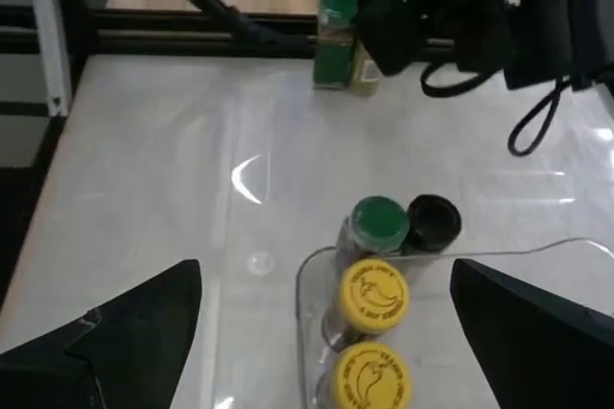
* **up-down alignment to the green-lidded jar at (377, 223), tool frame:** down: 55 millimetres
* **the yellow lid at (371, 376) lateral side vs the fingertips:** right
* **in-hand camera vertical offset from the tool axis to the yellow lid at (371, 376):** down: 121 millimetres
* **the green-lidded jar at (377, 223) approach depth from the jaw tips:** 183 millimetres
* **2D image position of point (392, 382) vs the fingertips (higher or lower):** lower
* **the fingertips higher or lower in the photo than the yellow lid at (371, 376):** higher
